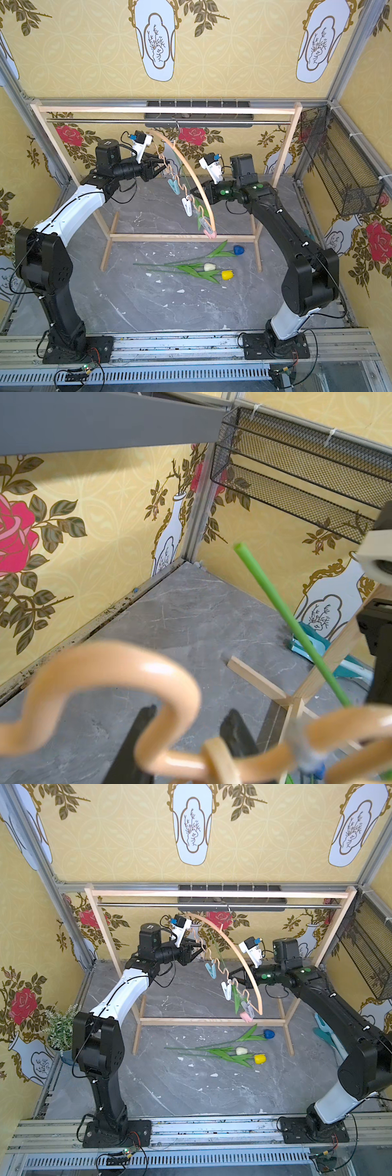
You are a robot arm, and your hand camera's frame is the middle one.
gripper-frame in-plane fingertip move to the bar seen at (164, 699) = 5 millimeters left and 38 millimeters up
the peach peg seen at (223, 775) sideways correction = 9 millimeters right
